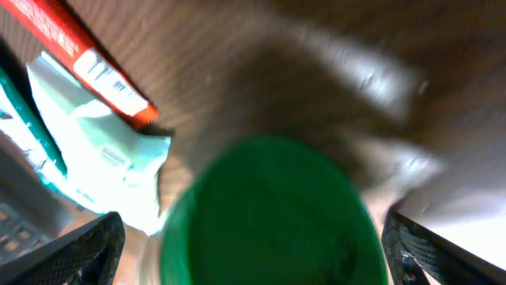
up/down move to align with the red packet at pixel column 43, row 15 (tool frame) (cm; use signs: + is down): -7
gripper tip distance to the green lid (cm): 2
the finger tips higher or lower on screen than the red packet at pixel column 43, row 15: lower
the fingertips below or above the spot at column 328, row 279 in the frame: above
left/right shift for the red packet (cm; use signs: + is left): 9
